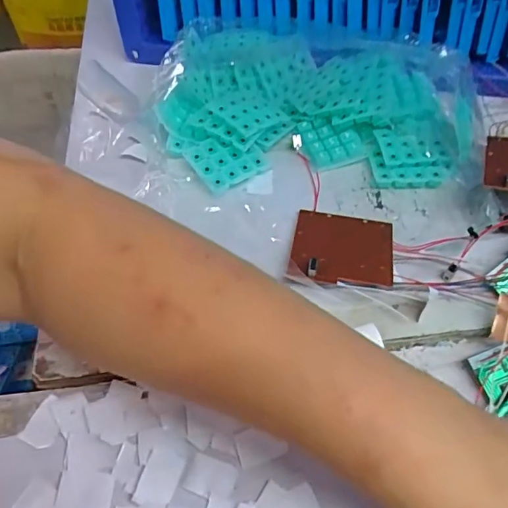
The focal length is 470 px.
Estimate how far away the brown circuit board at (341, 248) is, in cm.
34.6
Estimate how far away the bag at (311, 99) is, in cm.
41.5
